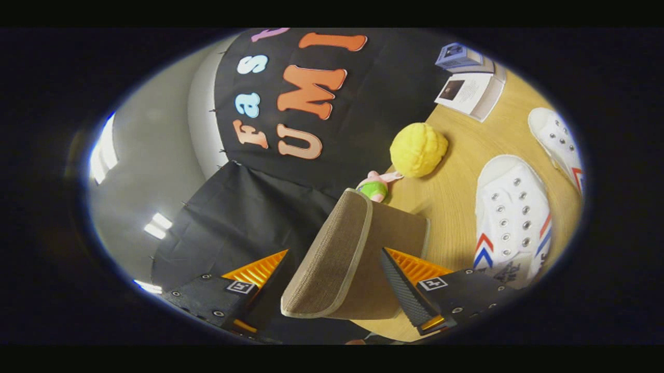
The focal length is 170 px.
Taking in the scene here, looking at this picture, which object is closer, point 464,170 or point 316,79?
point 464,170

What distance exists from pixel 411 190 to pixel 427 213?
0.454ft

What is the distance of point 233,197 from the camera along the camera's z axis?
1033 millimetres

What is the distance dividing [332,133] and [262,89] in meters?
0.503

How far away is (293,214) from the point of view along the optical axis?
1.124 meters

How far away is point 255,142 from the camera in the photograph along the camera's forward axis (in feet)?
3.376

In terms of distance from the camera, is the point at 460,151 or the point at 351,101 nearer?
the point at 460,151

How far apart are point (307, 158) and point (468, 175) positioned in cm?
95.4

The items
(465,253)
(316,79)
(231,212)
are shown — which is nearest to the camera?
(465,253)

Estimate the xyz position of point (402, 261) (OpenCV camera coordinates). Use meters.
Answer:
(0.054, 0.065, 0.123)

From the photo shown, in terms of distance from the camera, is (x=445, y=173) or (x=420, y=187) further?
(x=420, y=187)

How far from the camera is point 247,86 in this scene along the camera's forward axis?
0.675m

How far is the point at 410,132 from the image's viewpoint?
1.057 feet

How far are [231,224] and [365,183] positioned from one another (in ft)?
2.942

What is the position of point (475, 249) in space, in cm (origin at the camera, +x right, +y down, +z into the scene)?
(15.7, 7.3, 13.3)

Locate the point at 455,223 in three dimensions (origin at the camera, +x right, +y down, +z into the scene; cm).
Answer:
(16.7, 4.9, 19.4)

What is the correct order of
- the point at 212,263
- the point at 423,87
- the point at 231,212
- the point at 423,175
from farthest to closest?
the point at 231,212, the point at 212,263, the point at 423,87, the point at 423,175

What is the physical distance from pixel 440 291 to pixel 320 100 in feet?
2.852

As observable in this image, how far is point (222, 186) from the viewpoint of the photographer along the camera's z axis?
40.86 inches

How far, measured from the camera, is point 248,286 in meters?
0.073

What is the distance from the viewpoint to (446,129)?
322 millimetres

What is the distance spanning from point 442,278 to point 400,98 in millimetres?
742

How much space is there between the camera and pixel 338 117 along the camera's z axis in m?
0.762
